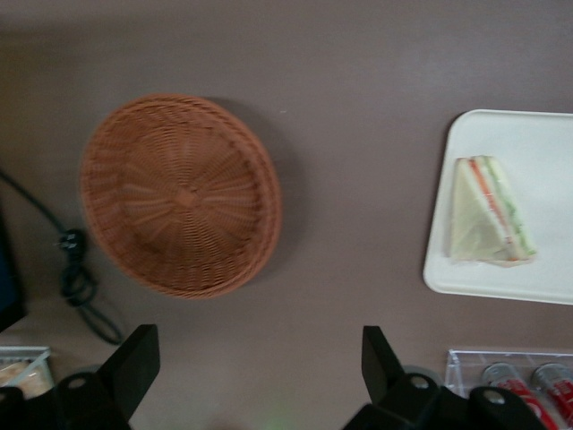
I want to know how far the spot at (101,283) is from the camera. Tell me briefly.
Close to 601 mm.
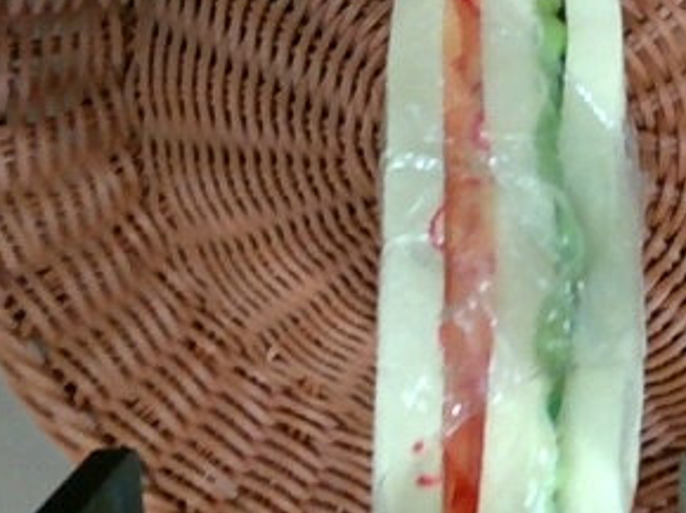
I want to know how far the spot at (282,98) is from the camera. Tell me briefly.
Close to 254 mm.
